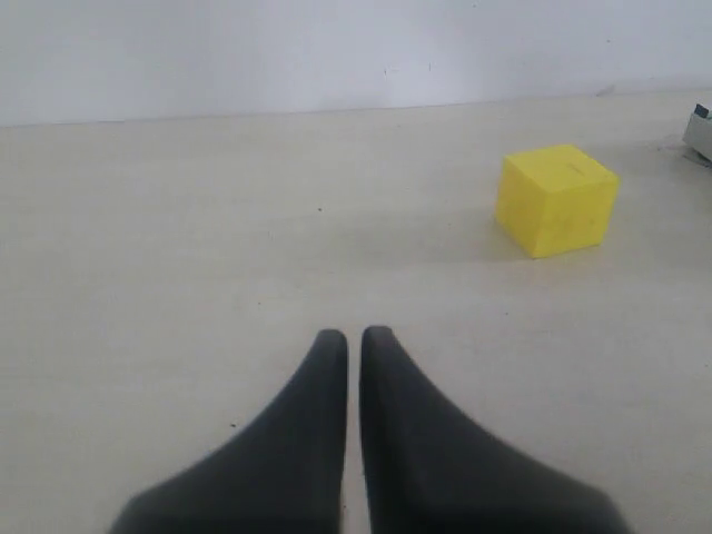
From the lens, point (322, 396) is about 85 mm away.
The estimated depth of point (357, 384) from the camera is 110 mm.
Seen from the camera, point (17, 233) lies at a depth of 467 mm.
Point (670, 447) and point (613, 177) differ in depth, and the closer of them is point (670, 447).
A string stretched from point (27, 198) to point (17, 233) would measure 63 mm.
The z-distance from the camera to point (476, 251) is 416 mm.
